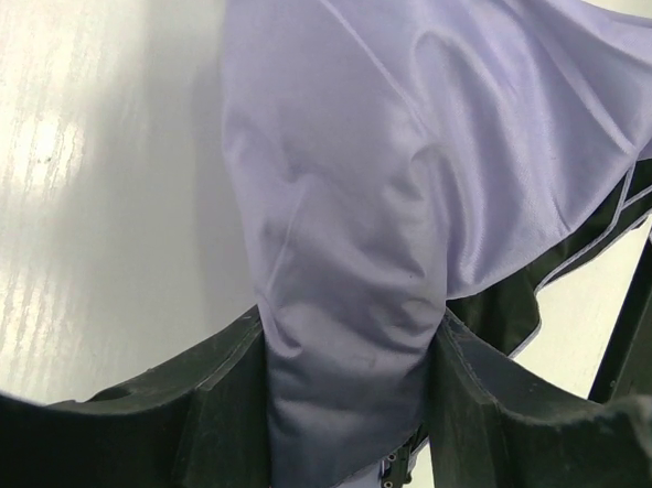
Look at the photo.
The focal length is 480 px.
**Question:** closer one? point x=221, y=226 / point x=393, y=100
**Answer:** point x=393, y=100

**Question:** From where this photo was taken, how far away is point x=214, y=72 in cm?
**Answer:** 15

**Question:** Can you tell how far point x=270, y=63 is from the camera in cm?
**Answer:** 10

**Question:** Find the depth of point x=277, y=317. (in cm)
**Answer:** 11

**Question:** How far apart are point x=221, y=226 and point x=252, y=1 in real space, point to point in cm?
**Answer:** 8

